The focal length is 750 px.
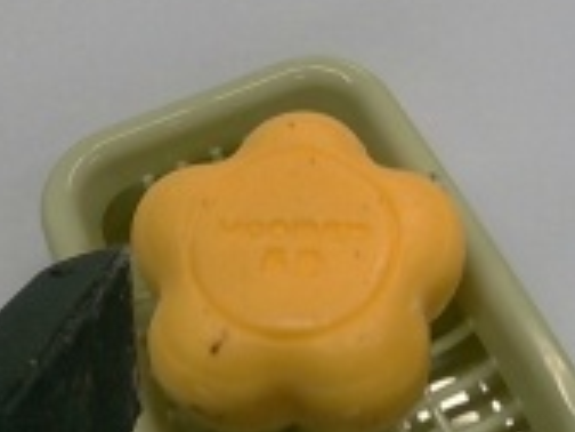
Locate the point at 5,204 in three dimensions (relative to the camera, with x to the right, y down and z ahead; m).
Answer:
(-0.076, -0.003, 0.203)

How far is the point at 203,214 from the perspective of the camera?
0.14 m

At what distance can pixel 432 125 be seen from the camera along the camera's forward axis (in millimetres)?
209

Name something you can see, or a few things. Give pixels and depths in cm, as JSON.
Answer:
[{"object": "flower-shaped soap", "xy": [299, 279], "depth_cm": 13.2}, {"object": "soap dish", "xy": [549, 420], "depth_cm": 14.0}]

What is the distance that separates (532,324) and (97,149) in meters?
0.10

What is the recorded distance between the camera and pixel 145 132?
6.87 inches

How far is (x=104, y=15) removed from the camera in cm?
23.5

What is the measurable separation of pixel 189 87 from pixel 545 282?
0.11 meters

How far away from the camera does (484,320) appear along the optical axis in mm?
153

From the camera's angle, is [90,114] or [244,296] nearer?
[244,296]

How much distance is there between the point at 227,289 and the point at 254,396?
19mm

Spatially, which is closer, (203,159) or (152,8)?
(203,159)

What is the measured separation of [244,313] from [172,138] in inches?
2.43

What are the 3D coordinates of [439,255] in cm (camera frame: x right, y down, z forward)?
(2.9, 0.8, 13.9)

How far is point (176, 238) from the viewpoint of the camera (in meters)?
0.14

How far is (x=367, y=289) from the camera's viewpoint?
131 millimetres

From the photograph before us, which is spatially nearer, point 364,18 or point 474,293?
point 474,293

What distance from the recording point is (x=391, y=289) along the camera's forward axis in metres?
0.13
